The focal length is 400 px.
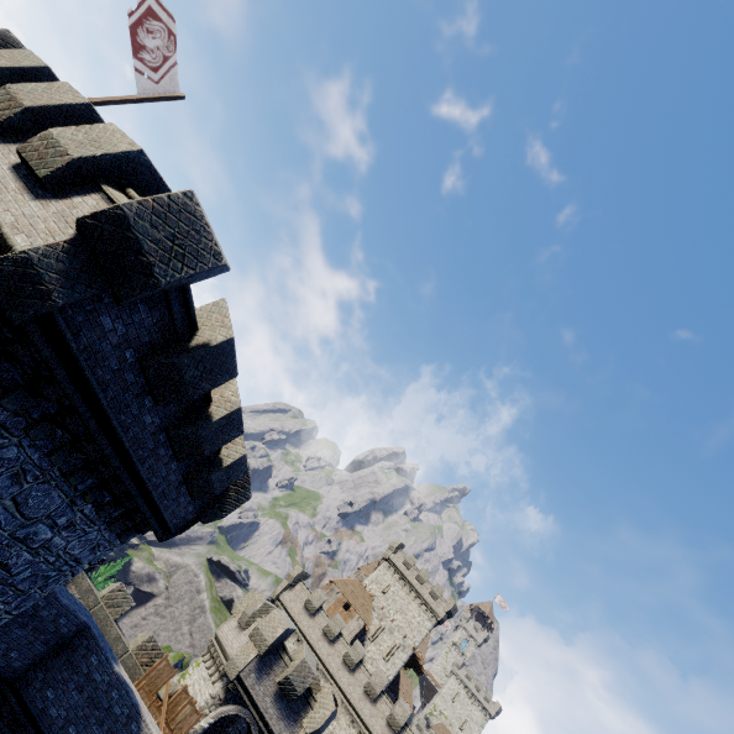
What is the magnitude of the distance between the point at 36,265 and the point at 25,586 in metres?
9.60

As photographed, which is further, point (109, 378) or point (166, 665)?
point (166, 665)

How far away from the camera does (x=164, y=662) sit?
19.5m

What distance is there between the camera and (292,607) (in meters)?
40.6

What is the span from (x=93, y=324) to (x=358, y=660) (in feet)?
142

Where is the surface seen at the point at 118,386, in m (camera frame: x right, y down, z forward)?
(-4.88, 0.37, 7.59)

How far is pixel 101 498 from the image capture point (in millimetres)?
10158

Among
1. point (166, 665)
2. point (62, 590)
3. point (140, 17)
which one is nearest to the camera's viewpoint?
point (140, 17)

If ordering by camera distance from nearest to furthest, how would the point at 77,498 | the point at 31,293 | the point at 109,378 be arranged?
the point at 31,293, the point at 109,378, the point at 77,498

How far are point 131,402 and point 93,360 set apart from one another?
1524 millimetres

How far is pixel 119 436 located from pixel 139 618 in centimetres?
8382

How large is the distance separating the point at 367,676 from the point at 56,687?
31390mm

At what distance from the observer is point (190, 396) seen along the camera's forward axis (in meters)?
8.50

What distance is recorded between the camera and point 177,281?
640 cm

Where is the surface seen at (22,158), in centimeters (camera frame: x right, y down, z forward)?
(-625, -377, 690)

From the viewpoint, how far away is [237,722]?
23852 mm

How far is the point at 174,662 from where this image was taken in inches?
1474

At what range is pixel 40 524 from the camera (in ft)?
30.1

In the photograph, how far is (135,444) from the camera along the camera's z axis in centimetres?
900

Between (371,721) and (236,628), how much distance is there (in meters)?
21.1

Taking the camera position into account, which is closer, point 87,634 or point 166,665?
point 87,634

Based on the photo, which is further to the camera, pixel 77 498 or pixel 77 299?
pixel 77 498

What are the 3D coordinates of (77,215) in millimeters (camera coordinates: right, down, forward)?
(-4864, -2538, 6422)
